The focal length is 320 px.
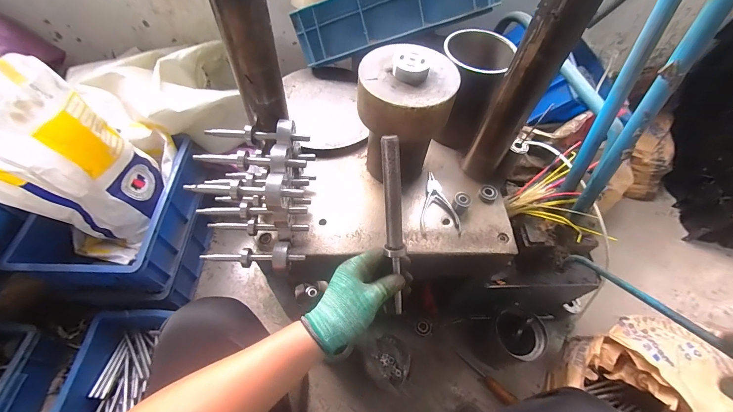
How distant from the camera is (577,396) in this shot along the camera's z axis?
0.41 metres

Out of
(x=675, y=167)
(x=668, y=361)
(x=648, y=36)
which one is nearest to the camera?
(x=648, y=36)

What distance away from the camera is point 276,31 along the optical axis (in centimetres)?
94.9

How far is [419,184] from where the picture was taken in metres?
0.63

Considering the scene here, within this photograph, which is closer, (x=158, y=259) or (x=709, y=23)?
(x=709, y=23)

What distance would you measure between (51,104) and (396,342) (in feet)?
2.90

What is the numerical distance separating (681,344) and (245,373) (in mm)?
949

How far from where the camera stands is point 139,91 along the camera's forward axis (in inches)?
31.72

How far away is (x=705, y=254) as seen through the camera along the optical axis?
3.573ft

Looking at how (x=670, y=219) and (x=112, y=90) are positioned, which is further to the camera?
(x=670, y=219)

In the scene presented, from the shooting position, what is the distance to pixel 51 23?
902mm

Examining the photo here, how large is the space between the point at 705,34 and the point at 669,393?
2.240ft

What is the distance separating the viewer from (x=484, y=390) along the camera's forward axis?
847 millimetres

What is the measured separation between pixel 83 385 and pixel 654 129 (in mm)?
1807

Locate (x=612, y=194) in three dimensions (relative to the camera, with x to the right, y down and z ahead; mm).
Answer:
(774, -36, 1019)

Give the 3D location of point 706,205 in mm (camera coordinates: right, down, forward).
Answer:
(1124, -3, 1075)

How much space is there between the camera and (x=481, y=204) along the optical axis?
61.5cm

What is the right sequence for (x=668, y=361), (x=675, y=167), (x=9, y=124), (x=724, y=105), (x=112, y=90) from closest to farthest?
(x=9, y=124) < (x=668, y=361) < (x=112, y=90) < (x=724, y=105) < (x=675, y=167)

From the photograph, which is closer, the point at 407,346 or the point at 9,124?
the point at 9,124

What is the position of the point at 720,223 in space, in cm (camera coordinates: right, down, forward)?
(113.5, 5.4, 104.3)

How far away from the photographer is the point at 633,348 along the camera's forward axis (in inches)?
28.59

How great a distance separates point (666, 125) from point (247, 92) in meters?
1.41

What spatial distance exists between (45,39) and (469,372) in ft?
5.02
